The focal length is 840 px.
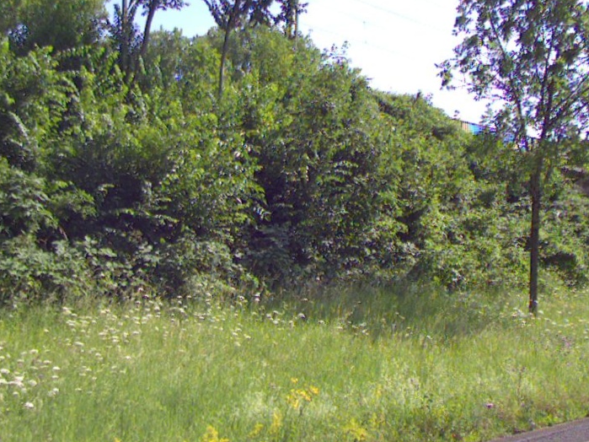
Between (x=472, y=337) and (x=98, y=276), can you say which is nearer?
(x=98, y=276)

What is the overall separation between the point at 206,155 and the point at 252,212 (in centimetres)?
135

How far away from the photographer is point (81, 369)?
653 cm

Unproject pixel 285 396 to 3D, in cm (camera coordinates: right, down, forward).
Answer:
(-9, 147, 724)

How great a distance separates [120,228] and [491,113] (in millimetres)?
9553

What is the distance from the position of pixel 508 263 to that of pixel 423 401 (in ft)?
47.0

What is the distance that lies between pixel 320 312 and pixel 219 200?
2.45m

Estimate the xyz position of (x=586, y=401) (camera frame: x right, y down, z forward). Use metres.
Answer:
(2.83, 1.72, 8.57)

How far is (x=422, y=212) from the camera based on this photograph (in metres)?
20.1

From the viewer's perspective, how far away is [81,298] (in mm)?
9874

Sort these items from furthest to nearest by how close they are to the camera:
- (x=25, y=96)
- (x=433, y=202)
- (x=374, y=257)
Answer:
(x=433, y=202), (x=374, y=257), (x=25, y=96)

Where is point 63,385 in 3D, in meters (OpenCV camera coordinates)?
(-1.89, 1.29, 6.62)

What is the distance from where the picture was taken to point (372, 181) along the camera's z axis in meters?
16.9

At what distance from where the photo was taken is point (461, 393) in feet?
25.4

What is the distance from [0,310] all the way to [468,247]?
45.5 feet

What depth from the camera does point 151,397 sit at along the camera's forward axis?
6.73m

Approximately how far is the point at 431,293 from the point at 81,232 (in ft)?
26.6

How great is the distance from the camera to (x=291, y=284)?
48.1ft

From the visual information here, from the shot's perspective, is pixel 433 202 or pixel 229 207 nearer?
pixel 229 207

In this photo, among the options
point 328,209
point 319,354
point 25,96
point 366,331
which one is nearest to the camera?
point 319,354

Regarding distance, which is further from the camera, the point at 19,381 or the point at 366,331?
the point at 366,331

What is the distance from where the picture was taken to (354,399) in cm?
702

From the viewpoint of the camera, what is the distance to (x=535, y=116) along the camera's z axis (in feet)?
61.7
